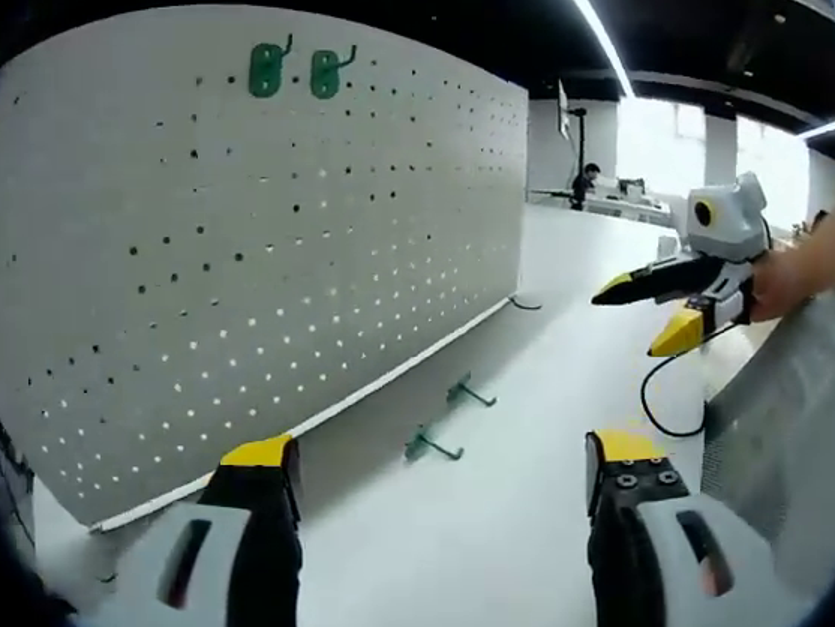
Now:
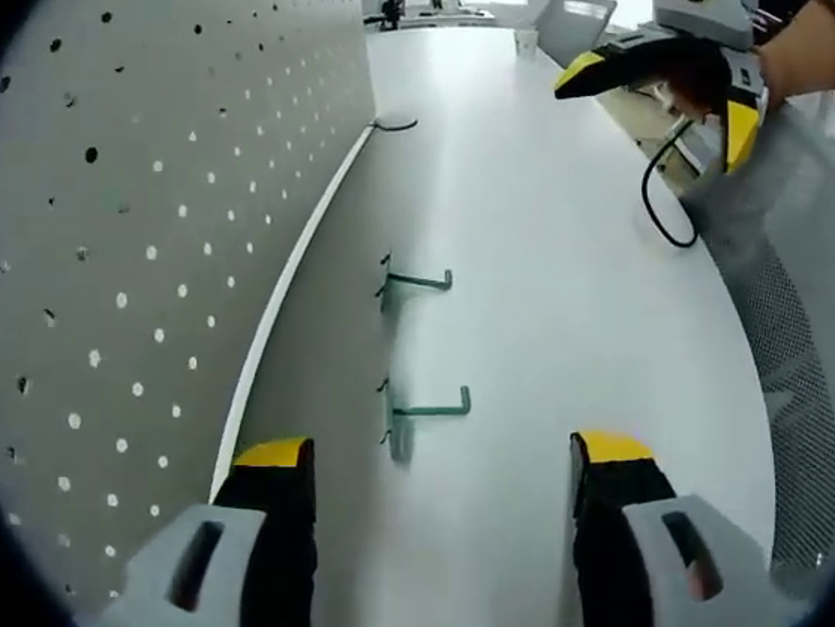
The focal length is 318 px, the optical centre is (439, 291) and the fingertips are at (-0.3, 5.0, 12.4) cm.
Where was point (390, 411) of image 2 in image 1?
[418, 437]
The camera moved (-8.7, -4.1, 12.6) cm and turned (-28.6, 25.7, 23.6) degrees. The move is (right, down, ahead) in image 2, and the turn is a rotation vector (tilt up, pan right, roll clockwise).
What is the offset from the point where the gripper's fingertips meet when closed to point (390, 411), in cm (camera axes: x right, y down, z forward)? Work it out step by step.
Same point in image 1: (418, 437)
Lens distortion: too large to triangulate
Depth ≈ 14.3 cm
Right of the camera ≈ -2.3 cm
Down from the camera ≈ 5.7 cm
From the fingertips = (right, down, depth) − fingertips = (-2.3, 5.7, 14.3) − (-0.3, 5.0, 12.4) = (-2.0, 0.7, 1.9) cm
Between the fingers? no
